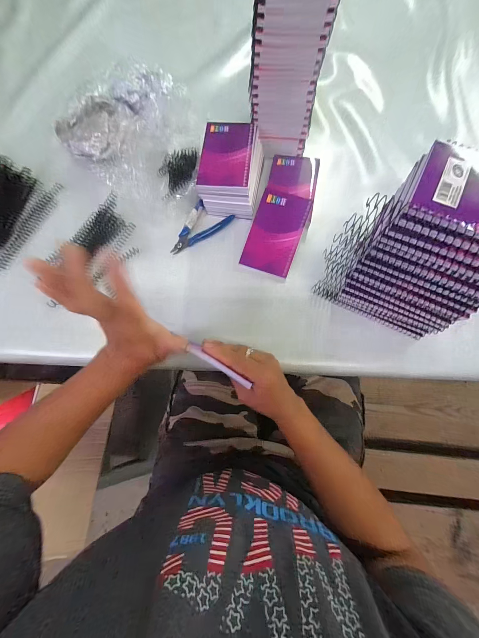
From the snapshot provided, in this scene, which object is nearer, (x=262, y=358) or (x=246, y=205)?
(x=262, y=358)

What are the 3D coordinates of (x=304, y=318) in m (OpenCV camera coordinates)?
(0.099, -0.001, 0.372)

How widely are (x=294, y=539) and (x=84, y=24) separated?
111.4cm

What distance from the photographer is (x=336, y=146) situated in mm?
491

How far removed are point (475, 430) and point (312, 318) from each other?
960mm

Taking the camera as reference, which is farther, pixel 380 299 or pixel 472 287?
pixel 380 299

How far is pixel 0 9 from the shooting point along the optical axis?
0.595 metres

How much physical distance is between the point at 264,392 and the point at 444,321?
228mm

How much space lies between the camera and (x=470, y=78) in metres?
0.490

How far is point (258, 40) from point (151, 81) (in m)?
0.233

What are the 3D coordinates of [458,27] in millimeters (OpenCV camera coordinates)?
(466, -621, 523)

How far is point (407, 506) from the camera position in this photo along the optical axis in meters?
0.828

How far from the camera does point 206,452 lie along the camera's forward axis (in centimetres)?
40.8

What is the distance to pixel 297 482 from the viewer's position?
372mm

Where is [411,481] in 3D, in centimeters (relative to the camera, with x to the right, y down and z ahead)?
(59.1, 56.0, 84.4)

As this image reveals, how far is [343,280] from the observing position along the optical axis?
1.048 feet

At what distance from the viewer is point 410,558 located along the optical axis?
257 mm

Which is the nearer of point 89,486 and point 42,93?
point 89,486

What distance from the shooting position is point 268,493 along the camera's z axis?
29.5 cm

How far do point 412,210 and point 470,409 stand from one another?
3.413 feet

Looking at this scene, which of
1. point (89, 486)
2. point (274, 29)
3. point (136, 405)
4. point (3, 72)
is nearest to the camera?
point (274, 29)

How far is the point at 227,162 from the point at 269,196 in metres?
0.083

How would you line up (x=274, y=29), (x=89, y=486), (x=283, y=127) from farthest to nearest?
(x=89, y=486) > (x=283, y=127) > (x=274, y=29)
